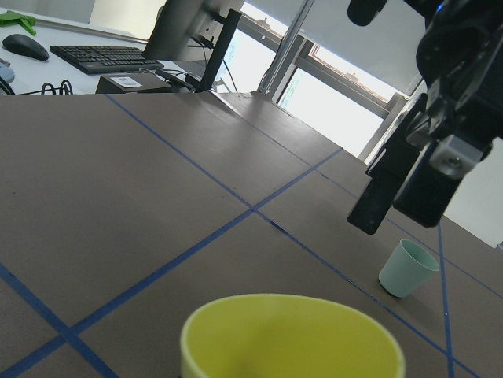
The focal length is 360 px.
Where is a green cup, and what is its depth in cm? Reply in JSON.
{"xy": [409, 267], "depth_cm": 62.2}
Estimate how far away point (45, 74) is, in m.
0.912
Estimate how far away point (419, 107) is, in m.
0.263
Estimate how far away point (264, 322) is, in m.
0.164
